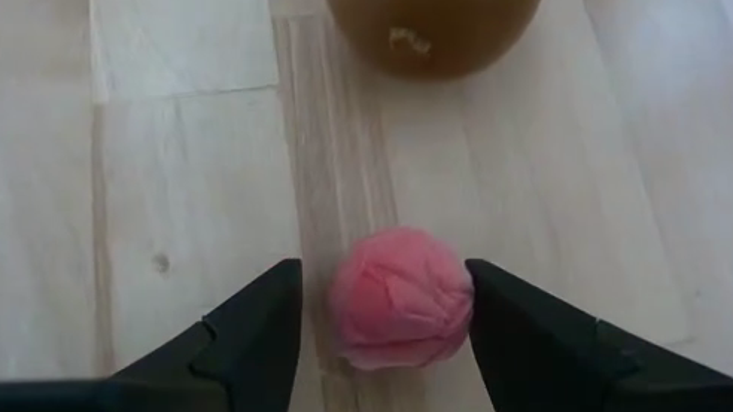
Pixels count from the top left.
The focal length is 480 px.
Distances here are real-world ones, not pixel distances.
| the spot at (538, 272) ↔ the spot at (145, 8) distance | 12 cm |
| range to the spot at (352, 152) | 12 cm |
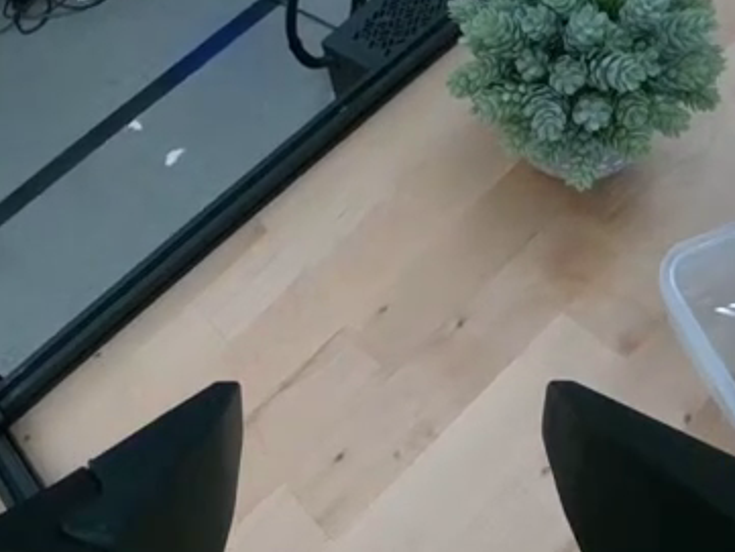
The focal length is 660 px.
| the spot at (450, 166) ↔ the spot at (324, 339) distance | 16 cm |
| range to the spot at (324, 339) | 43 cm |
